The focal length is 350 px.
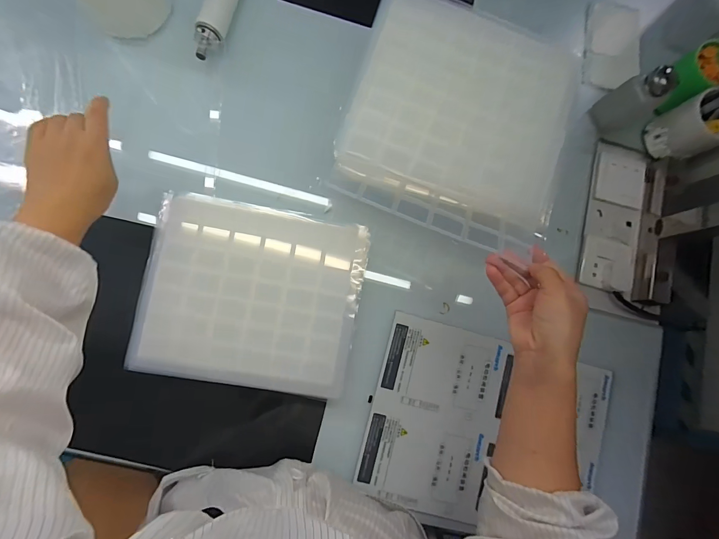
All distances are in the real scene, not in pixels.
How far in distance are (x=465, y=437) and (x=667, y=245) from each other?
45.8cm

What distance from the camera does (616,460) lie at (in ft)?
1.759

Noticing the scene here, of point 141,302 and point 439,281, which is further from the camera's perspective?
point 439,281

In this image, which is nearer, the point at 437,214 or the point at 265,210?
the point at 437,214

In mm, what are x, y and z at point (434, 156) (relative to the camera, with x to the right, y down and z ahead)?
(96, -146, 449)

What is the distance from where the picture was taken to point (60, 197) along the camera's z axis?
341mm

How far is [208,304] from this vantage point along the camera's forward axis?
18.07 inches

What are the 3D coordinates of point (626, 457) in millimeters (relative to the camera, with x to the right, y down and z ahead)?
(408, 289, 536)

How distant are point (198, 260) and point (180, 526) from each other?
335 mm

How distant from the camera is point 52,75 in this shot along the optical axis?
505mm

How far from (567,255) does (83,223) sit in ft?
2.258

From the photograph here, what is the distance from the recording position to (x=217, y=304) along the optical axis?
0.460m

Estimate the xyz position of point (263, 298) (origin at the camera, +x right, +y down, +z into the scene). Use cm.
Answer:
(-13.1, 4.0, 46.7)

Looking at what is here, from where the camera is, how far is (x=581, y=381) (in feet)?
1.842

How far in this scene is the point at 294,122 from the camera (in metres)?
0.509

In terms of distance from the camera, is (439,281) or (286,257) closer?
(286,257)

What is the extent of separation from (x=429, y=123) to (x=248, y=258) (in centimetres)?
30.0

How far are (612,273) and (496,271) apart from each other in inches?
13.52

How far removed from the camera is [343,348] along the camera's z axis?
47.3 centimetres

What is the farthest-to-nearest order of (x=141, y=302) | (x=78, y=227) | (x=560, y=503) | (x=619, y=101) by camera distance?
(x=619, y=101) > (x=141, y=302) > (x=78, y=227) > (x=560, y=503)

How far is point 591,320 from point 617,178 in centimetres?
26.0

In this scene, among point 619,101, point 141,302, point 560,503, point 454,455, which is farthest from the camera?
point 619,101

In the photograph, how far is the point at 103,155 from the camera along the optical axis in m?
0.368
